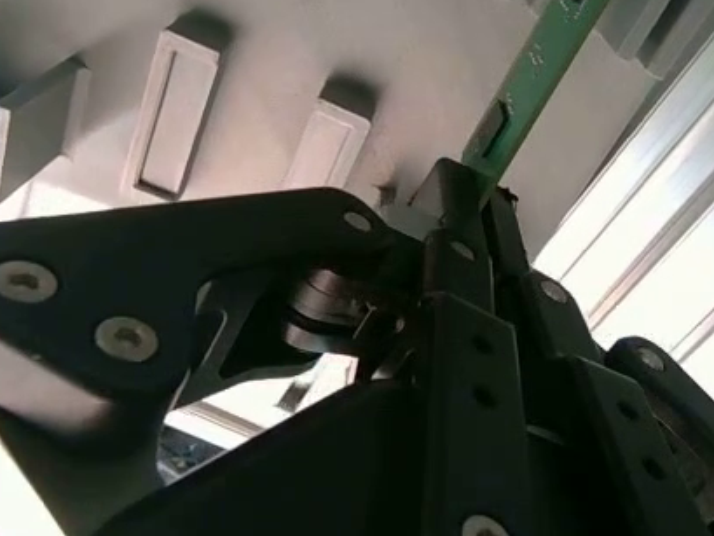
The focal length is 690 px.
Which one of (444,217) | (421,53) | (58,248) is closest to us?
(58,248)

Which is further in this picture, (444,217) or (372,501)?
(444,217)

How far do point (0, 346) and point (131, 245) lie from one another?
0.074ft

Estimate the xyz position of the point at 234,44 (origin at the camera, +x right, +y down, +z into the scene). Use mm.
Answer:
(-36, -67, 208)

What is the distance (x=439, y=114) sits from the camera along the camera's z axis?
0.212 m

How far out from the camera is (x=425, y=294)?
0.107 m

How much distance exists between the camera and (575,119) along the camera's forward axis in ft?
0.684

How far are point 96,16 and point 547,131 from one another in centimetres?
14.0

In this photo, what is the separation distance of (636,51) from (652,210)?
7.2 cm

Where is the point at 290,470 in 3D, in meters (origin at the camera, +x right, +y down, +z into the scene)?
(-0.007, 0.021, 0.074)

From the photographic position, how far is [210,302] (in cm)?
9.7

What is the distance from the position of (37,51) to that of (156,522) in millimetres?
194

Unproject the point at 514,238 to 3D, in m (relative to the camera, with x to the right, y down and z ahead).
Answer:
(0.034, -0.006, 0.146)

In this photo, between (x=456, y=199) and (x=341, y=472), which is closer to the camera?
(x=341, y=472)

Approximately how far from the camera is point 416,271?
0.125 meters

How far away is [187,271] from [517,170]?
152 millimetres

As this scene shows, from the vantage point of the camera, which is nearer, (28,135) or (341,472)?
(341,472)

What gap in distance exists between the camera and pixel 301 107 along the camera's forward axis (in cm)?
21.6

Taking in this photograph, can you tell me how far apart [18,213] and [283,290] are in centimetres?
18.9

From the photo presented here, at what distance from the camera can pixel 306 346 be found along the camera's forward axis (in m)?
0.112

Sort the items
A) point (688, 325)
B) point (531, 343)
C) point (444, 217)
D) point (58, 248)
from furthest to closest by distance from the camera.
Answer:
point (688, 325) > point (444, 217) > point (531, 343) > point (58, 248)

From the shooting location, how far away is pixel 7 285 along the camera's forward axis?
7.7 centimetres

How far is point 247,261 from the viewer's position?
9.8cm
